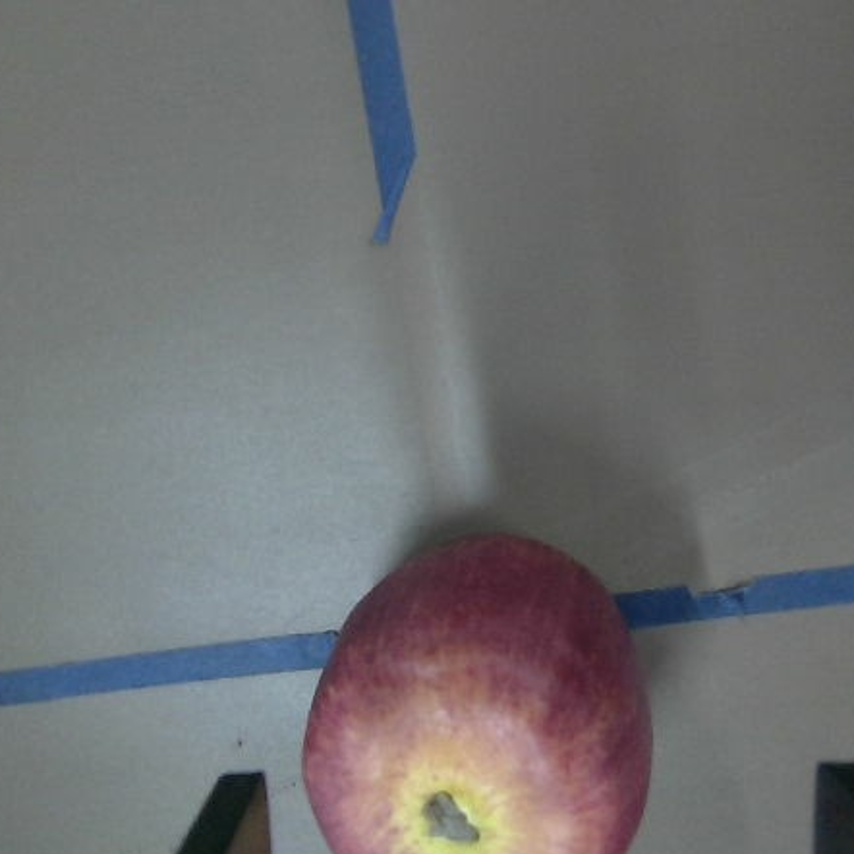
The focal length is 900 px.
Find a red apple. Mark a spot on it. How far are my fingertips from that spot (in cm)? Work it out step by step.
Where the fingertips would meet: at (535, 787), depth ≈ 16.0 cm
Red apple: at (476, 752), depth ≈ 16.8 cm
Ahead = object depth − fingertip depth = 16.8 − 16.0 = 0.8 cm
Right of the fingertips ≈ -1.1 cm
Down from the fingertips ≈ -0.4 cm
Distance = √(ahead² + right² + down²) = √(0.8² + (-1.1)² + (-0.4)²) = 1.4 cm
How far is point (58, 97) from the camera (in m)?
0.211
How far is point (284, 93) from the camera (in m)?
0.206
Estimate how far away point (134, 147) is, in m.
0.212
